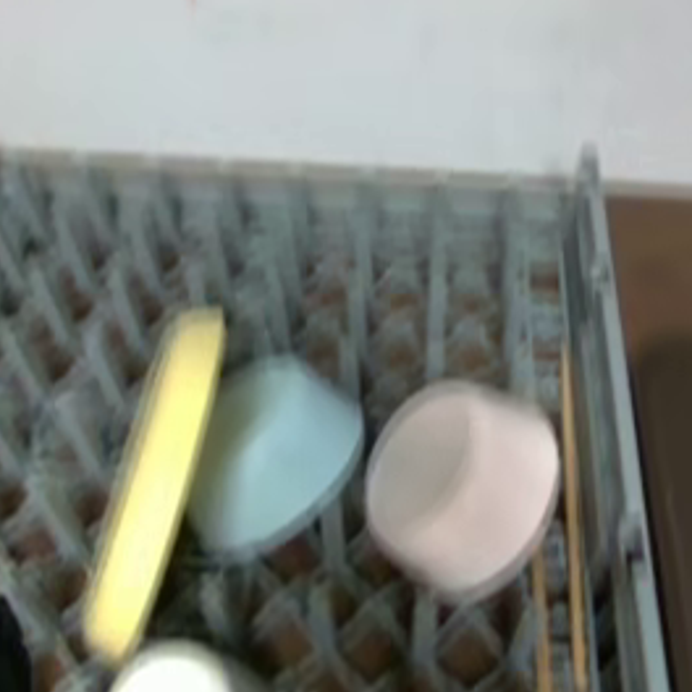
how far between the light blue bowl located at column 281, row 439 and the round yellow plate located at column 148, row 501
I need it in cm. 10.0 cm.
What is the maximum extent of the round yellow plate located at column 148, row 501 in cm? 16.5 cm.
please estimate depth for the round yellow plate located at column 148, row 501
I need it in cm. 36.2 cm.
